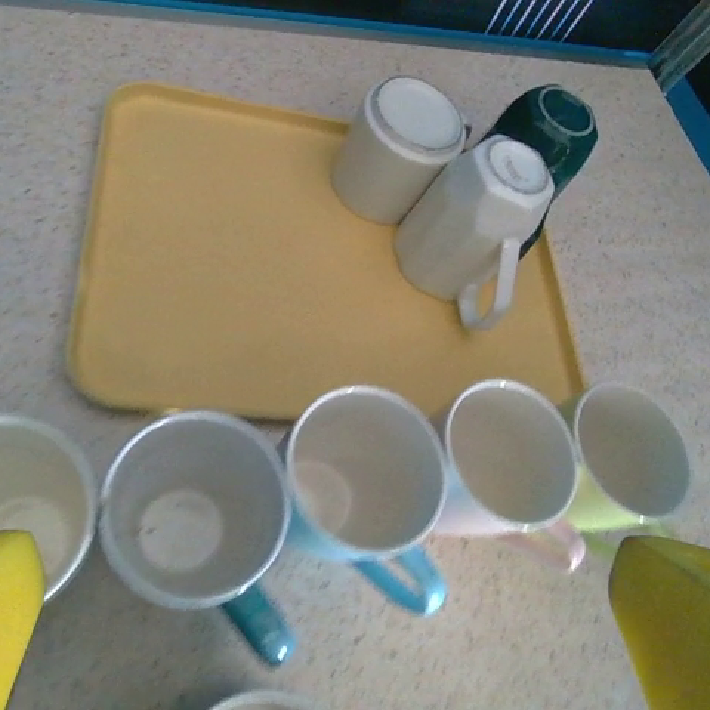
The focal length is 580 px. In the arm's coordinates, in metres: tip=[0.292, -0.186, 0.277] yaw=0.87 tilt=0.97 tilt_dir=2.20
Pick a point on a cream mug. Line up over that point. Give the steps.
Cream mug: at (397, 148)
Spot straight below the gripper: (196, 605)
Error right in the image ≈ 0.113 m
Error up in the image ≈ 0.298 m
Image right, in the arm's axes = (cos(yaw), sin(yaw)) = (cos(0.87), sin(0.87)) = (0.645, 0.764)
Image up, in the arm's axes = (-sin(yaw), cos(yaw)) = (-0.764, 0.645)
Move = error right * image right + error up * image up = 0.113 * (0.645, 0.764) + 0.298 * (-0.764, 0.645) = (-0.155, 0.279) m
Target = tip + move = (0.292, -0.186) + (-0.155, 0.279) = (0.137, 0.093) m
Distance to move = sqrt((-0.155)^2 + 0.279^2) = 0.319 m
Already lined up (within 0.02 m)? 0.319 >= 0.02, so no
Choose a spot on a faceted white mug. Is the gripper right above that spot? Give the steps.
Faceted white mug: at (472, 222)
Spot straight below the gripper: (196, 605)
Error right in the image ≈ 0.160 m
Error up in the image ≈ 0.240 m
Image right, in the arm's axes = (cos(yaw), sin(yaw)) = (cos(0.87), sin(0.87)) = (0.645, 0.764)
Image up, in the arm's axes = (-sin(yaw), cos(yaw)) = (-0.764, 0.645)
Move = error right * image right + error up * image up = 0.160 * (0.645, 0.764) + 0.240 * (-0.764, 0.645) = (-0.080, 0.277) m
Target = tip + move = (0.292, -0.186) + (-0.080, 0.277) = (0.212, 0.091) m
Distance to move = sqrt((-0.080)^2 + 0.277^2) = 0.288 m
Lined up (within 0.02 m)? 0.288 >= 0.02, so no
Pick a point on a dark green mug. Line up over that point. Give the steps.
Dark green mug: at (556, 126)
Spot straight below the gripper: (196, 605)
Error right in the image ≈ 0.221 m
Error up in the image ≈ 0.319 m
Image right, in the arm's axes = (cos(yaw), sin(yaw)) = (cos(0.87), sin(0.87)) = (0.645, 0.764)
Image up, in the arm's axes = (-sin(yaw), cos(yaw)) = (-0.764, 0.645)
Move = error right * image right + error up * image up = 0.221 * (0.645, 0.764) + 0.319 * (-0.764, 0.645) = (-0.101, 0.375) m
Target = tip + move = (0.292, -0.186) + (-0.101, 0.375) = (0.191, 0.189) m
Distance to move = sqrt((-0.101)^2 + 0.375^2) = 0.388 m
Already lined up (within 0.02 m)? 0.388 >= 0.02, so no
